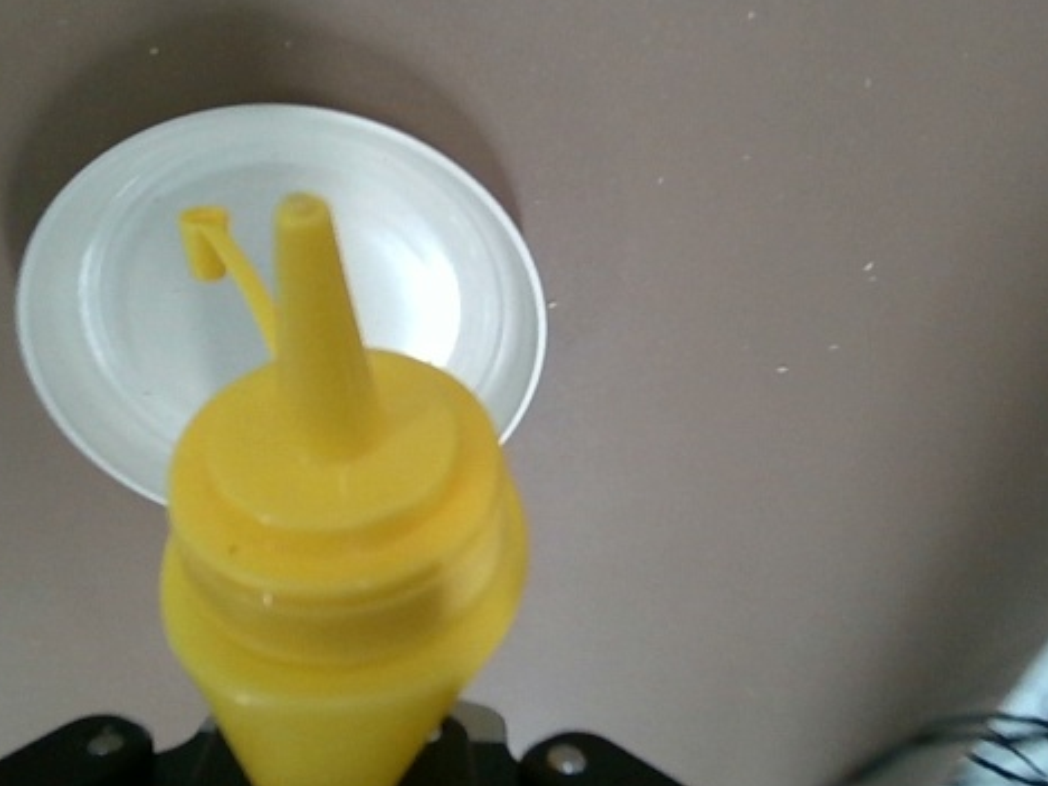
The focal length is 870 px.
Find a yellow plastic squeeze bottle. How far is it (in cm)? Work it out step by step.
Pixel: (345, 561)
Endpoints: (171, 531), (526, 551)
Apparent span = √((526 − 171)² + (551 − 531)²) = 356 px
Real span ≈ 4.2 cm
Distance from the camera = focal length × real span ÷ apparent span = 870 × 4.2 ÷ 356 = 10.3 cm
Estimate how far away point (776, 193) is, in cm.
33.8
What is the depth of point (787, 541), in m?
0.47
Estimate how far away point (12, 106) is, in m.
0.29
